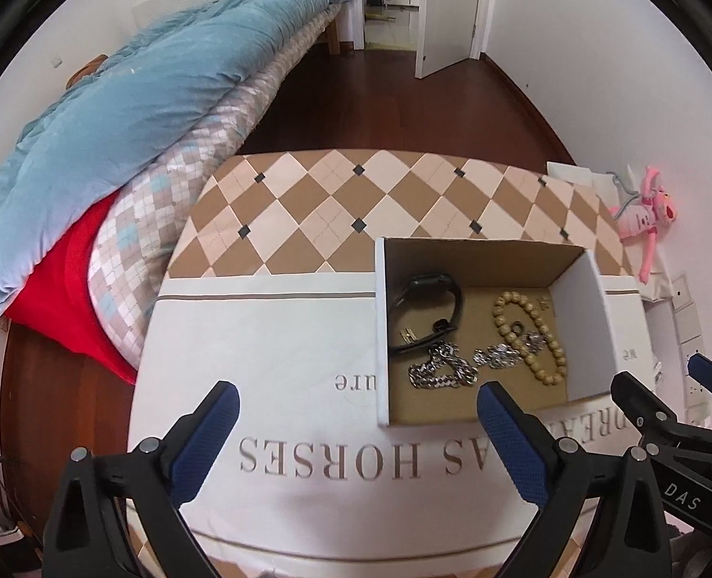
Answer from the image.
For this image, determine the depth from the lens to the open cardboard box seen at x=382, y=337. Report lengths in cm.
16
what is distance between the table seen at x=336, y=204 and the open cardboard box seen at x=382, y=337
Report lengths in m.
0.19
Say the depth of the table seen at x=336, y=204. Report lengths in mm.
304
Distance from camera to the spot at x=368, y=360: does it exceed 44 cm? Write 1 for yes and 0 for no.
0
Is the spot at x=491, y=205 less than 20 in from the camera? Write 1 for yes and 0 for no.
1
